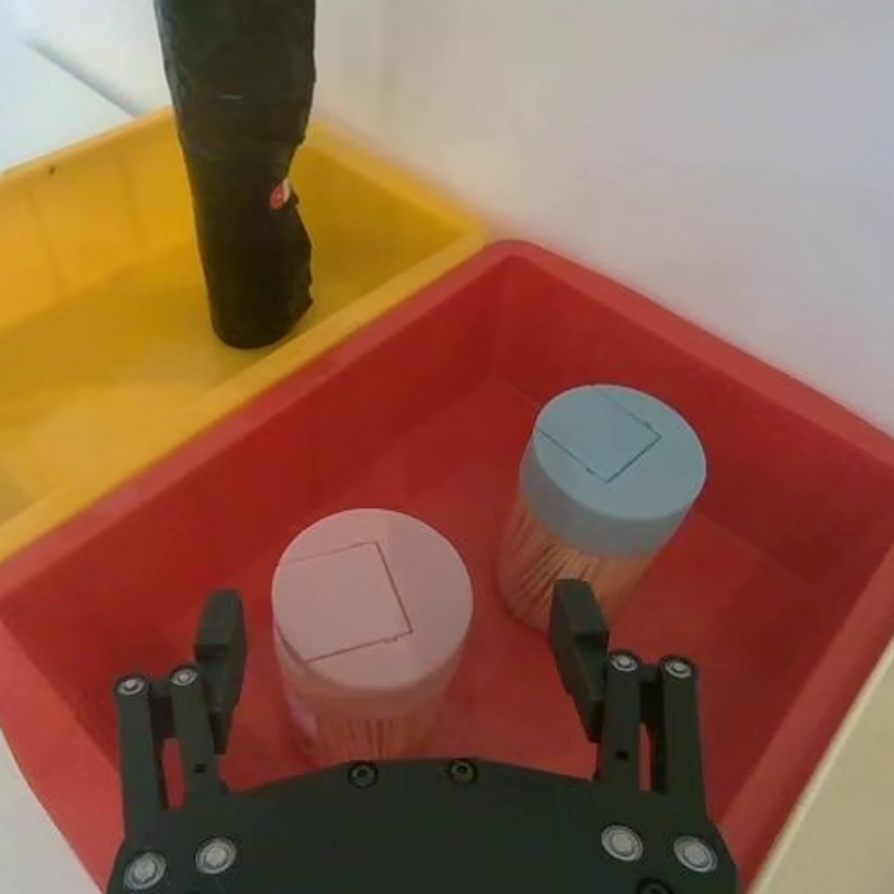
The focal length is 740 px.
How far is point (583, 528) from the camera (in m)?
0.207
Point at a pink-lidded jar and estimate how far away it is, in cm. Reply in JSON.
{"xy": [373, 596], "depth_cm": 18.0}
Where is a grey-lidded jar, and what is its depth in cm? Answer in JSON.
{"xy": [613, 466], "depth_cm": 20.8}
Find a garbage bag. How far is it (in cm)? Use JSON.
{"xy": [237, 54], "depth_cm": 24.1}
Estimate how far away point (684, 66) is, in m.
0.233
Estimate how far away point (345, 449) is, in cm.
28.2
